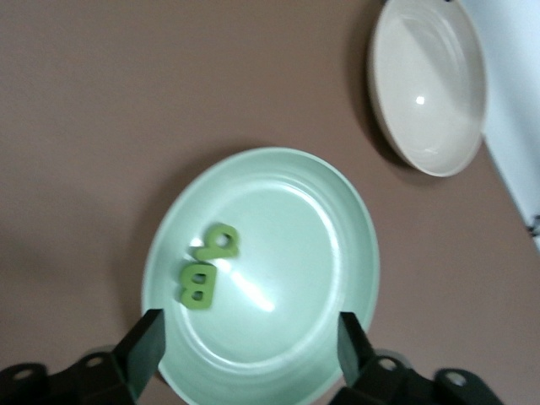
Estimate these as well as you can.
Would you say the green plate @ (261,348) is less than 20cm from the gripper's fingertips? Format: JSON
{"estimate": true}

